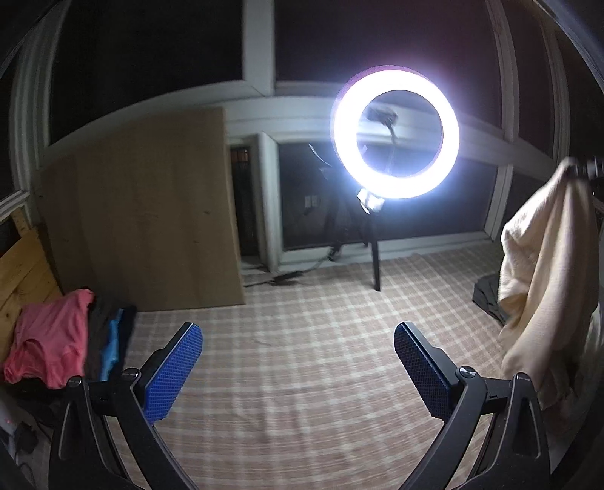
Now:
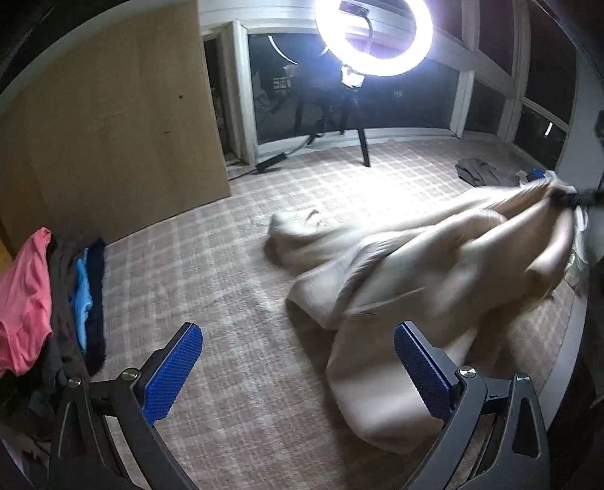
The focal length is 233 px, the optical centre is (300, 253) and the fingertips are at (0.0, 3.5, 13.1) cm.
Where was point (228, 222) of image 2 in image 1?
[233, 331]
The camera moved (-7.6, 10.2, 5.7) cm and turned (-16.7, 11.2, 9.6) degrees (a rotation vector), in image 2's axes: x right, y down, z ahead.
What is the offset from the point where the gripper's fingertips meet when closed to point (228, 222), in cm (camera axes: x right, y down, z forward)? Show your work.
In image 1: (233, 331)
Lens distortion: too large to triangulate
Depth by eye ≈ 35.1 cm
Right of the camera ≈ -11.3 cm
Down from the camera ≈ -4.9 cm
Offset = (right, down, depth) − fingertips = (-11.3, -4.9, 35.1) − (0.0, 3.5, 13.1) = (-11.3, -8.4, 22.0) cm
Between the fingers? no
